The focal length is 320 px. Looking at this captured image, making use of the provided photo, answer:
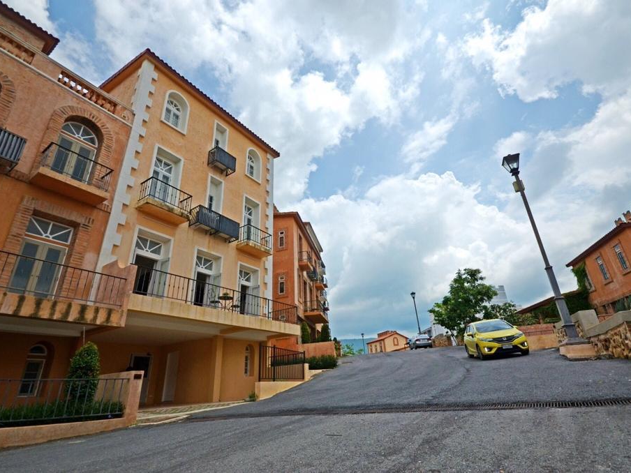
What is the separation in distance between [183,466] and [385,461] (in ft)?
7.97

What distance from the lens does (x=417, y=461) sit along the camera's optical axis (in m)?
3.01

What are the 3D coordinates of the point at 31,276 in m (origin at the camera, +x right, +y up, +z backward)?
(-8.05, -1.14, -9.41)

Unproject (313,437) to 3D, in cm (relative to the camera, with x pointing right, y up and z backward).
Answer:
(-2, -277, -443)

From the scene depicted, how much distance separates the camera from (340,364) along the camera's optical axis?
20.9 m

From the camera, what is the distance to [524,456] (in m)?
2.84

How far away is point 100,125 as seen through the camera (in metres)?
12.2

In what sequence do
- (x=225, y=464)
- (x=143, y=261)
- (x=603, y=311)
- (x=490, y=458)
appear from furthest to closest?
(x=603, y=311) > (x=143, y=261) > (x=225, y=464) > (x=490, y=458)

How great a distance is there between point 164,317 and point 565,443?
10.7 meters

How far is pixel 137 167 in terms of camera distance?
12.8 m

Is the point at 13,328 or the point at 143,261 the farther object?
the point at 143,261

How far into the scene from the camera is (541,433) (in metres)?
3.39

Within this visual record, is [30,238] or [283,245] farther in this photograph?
[283,245]

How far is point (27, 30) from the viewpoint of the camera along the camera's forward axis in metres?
12.9

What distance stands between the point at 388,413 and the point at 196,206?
11599 mm

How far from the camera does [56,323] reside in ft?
29.7

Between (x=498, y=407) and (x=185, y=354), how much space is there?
12765 mm

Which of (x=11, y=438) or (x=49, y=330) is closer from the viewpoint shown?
(x=11, y=438)

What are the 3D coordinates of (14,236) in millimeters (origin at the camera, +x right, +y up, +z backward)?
(-8306, -8, -9159)

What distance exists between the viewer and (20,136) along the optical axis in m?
9.78

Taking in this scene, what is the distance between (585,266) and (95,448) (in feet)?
120

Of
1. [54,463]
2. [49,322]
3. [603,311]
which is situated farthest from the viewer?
[603,311]

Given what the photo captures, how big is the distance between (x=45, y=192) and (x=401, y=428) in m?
11.7
